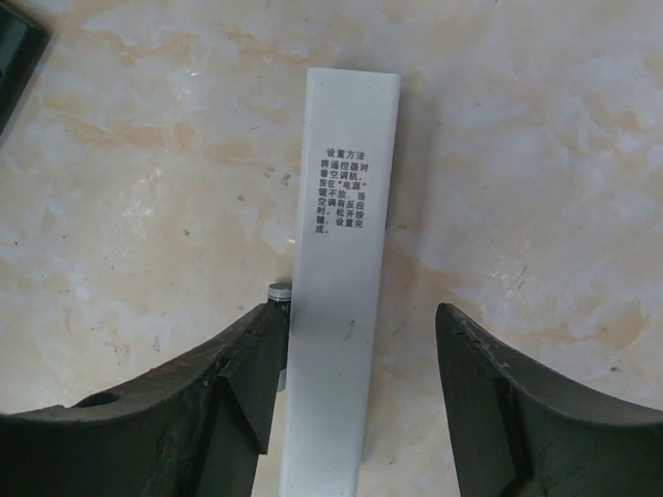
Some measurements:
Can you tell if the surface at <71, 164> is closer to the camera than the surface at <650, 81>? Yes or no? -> no
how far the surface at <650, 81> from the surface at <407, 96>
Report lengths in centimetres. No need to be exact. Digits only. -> 8
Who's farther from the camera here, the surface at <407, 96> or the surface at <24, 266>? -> surface at <24, 266>
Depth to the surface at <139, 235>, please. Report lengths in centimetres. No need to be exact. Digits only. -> 18
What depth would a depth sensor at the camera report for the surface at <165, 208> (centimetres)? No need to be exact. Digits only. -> 18
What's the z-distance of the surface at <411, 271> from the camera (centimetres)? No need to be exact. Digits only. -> 17
